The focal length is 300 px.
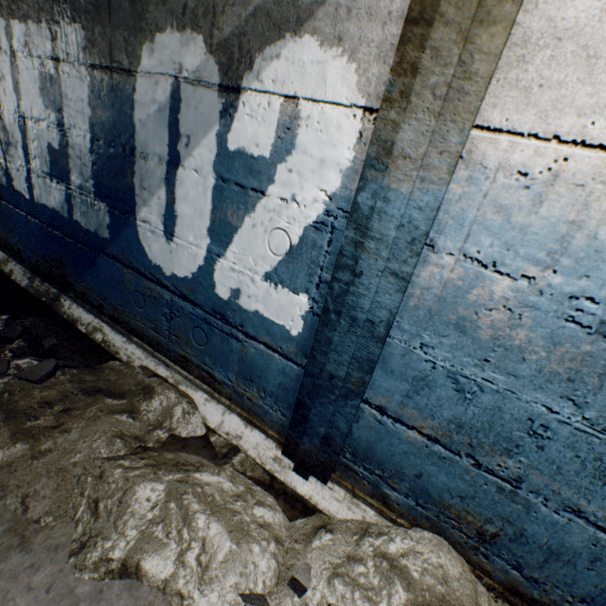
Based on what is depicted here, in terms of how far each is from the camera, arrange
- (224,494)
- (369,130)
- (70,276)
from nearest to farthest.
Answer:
1. (369,130)
2. (224,494)
3. (70,276)

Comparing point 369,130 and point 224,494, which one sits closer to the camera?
point 369,130

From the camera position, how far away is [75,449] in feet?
4.38

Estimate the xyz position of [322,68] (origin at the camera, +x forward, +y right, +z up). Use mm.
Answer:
(971, 62, 751)

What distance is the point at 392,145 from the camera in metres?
0.90

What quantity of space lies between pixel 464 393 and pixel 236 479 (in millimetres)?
1082

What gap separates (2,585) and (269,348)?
115 cm

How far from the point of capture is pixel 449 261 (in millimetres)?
936

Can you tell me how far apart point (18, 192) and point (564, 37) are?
3.11 m

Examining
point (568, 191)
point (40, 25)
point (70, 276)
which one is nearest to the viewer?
point (568, 191)

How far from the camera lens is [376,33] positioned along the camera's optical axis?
87 centimetres

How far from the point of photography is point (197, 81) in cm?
122

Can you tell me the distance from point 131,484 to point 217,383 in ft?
1.88

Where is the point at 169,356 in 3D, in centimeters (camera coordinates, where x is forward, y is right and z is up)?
(182, -81, -32)

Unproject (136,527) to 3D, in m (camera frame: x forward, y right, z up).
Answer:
(1.11, -0.61, -0.82)

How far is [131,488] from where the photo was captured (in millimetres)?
1206

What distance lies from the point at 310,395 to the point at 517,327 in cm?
80

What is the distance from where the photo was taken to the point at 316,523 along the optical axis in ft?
4.35

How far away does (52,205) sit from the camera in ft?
6.69

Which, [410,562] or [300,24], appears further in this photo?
[410,562]

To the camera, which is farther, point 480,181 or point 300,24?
point 300,24

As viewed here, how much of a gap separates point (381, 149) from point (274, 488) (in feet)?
4.92

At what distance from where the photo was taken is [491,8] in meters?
0.72
